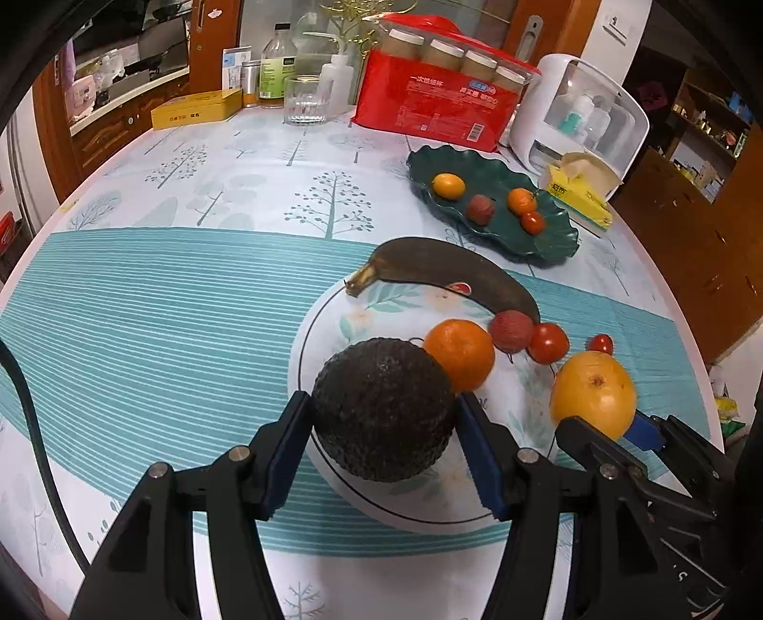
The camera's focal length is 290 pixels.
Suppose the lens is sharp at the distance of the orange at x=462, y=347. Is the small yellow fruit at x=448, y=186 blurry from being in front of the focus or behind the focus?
behind the focus

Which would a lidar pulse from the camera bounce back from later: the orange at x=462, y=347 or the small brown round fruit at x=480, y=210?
the small brown round fruit

